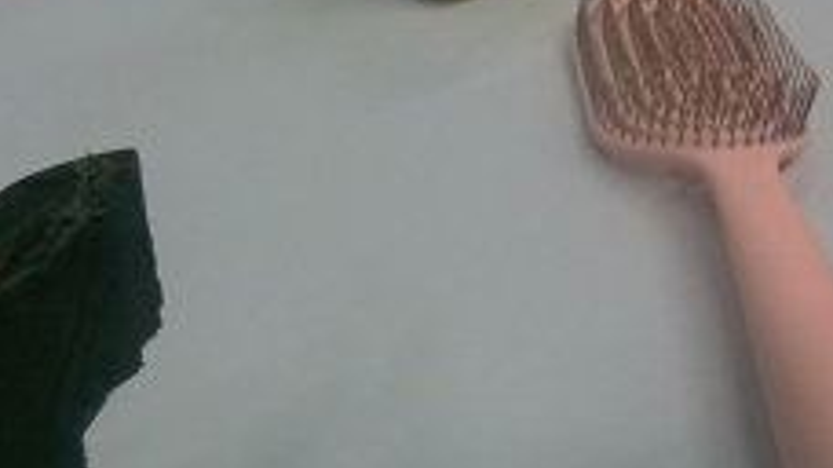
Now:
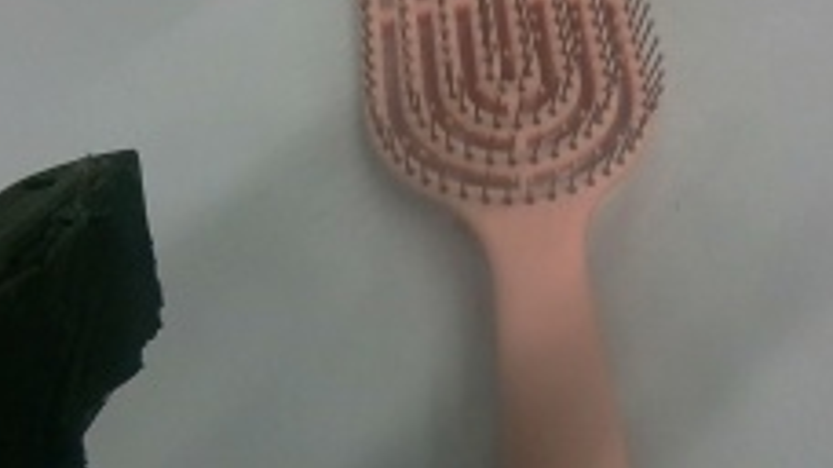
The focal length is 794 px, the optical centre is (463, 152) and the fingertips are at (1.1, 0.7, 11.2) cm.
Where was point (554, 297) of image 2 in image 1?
[770, 199]
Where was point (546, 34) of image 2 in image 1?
[722, 85]
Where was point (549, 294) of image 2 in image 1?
[766, 197]
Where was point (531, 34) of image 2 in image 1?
[711, 85]
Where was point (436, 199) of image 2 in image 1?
[658, 152]
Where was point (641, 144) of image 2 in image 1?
[805, 137]
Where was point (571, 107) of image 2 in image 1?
[748, 115]
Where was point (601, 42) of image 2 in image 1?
[763, 89]
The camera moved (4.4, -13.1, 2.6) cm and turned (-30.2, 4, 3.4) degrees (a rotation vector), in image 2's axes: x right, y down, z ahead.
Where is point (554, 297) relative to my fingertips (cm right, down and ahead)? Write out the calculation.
Match in image 1: (770, 199)
Lens distortion: small
Without the rotation = (770, 199) rotated by (30.2, -4, -3.4) degrees = (729, -264)
Disparity in y = -264 − 297 = -561 px
Pixels from centre = -264 − 152 = -416 px
Depth = (focal length × move down − pixels from centre × move ahead) ÷ disparity = (794 × (-13.1) − (-416) × 2.6) ÷ (-561) = (-10401.4 − (-1081.6)) ÷ (-561) = -9319.8 ÷ (-561) = 16.6 cm
Right of the camera = (x − centre x) × depth ÷ focal length = (554 − 463) × 16.6 ÷ 794 = 1.9 cm
Down from the camera = (y − centre y) × depth ÷ focal length = (297 − 152) × 16.6 ÷ 794 = 3.0 cm
Offset = (right, down, depth) − fingertips = (1.9, 3.0, 16.6) − (1.1, 0.7, 11.2) = (0.8, 2.3, 5.4) cm
Would the fingertips close on that exact spot? no
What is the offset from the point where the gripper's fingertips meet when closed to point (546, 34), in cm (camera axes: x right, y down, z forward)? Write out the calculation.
Match in image 1: (722, 85)
Lens distortion: small
Without the rotation = (722, 85) rotated by (30.2, -4, -3.4) degrees = (691, -415)
Disparity in y = -415 − 34 = -449 px
Pixels from centre = -415 − 152 = -567 px
Depth = (focal length × move down − pixels from centre × move ahead) ÷ disparity = (794 × (-13.1) − (-567) × 2.6) ÷ (-449) = (-10401.4 − (-1474.2)) ÷ (-449) = -8927.2 ÷ (-449) = 19.9 cm
Right of the camera = (x − centre x) × depth ÷ focal length = (546 − 463) × 19.9 ÷ 794 = 2.1 cm
Down from the camera = (y − centre y) × depth ÷ focal length = (34 − 152) × 19.9 ÷ 794 = -3.0 cm
Offset = (right, down, depth) − fingertips = (2.1, -3.0, 19.9) − (1.1, 0.7, 11.2) = (1.0, -3.7, 8.7) cm
Would the fingertips close on that exact spot? no
